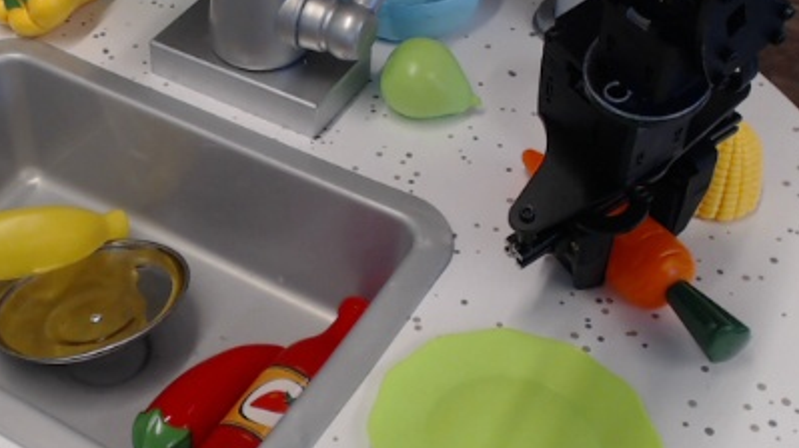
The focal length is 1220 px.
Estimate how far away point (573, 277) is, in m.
0.45
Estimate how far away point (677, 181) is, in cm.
45.2
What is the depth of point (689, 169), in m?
0.44
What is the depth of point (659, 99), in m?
0.38
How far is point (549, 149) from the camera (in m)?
0.43
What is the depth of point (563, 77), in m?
0.41
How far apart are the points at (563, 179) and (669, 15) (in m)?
0.08
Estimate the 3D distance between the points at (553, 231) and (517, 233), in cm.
1.6
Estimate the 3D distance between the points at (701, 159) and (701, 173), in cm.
0.6
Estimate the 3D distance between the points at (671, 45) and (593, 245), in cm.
10.0
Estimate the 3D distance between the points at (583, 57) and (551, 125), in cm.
4.4
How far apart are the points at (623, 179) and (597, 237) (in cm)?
2.6
